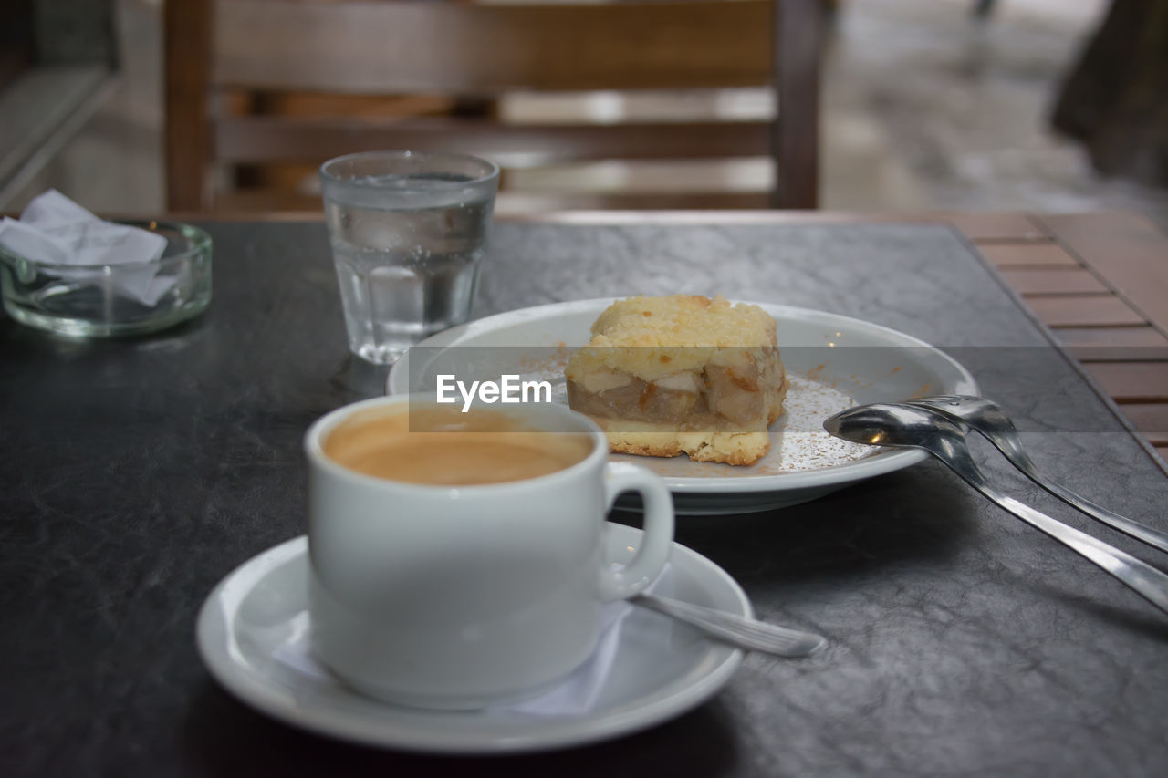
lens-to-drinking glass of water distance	27.9 inches
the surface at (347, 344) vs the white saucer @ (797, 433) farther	The surface at (347, 344)
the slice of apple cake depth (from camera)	23.8 inches
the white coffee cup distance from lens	16.8 inches
